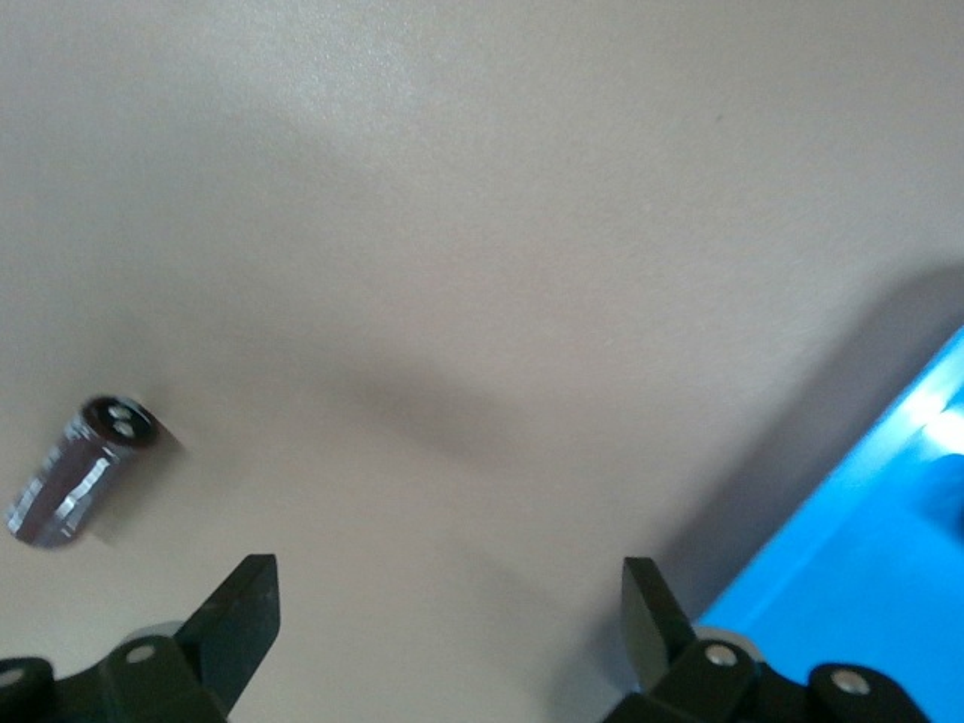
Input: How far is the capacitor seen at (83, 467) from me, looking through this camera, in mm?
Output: 226 mm.
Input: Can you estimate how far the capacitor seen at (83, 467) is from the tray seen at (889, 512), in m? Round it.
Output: It's about 0.32 m.
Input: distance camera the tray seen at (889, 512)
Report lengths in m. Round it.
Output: Looks like 0.23 m.
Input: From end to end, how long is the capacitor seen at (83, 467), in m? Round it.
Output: Estimated 0.07 m.
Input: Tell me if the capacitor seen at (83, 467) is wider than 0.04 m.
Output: No
